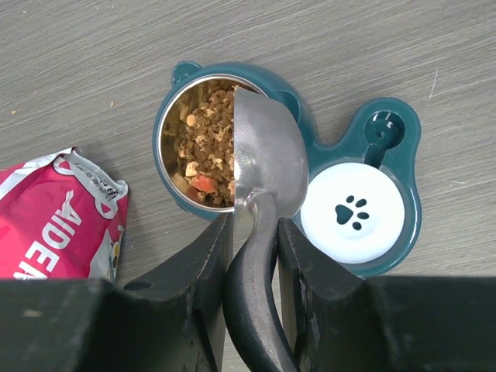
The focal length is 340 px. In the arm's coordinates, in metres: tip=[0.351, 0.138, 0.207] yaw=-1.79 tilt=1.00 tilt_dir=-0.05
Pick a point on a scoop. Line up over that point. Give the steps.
Scoop: pixel (270, 170)
Spot straight below the gripper: (253, 224)
Offset right in the image ≈ 0.005 m
Offset up in the image ≈ 0.027 m
Image right, in the arm's axes = (cos(yaw), sin(yaw)) = (cos(-1.79), sin(-1.79)) = (-0.217, -0.976)
Image up, in the arm's axes = (-sin(yaw), cos(yaw)) = (0.976, -0.217)
Move = offset right · image right + offset up · image up = 0.005 · (-0.217, -0.976) + 0.027 · (0.976, -0.217) = (0.025, -0.011) m
Goal = tip + move = (0.351, 0.138) + (0.025, -0.011) = (0.376, 0.127) m
Distance to move = √(0.025² + (-0.011)²) = 0.027 m
Lined up before moving (within 0.02 m)? 0.027 ≥ 0.02, so no
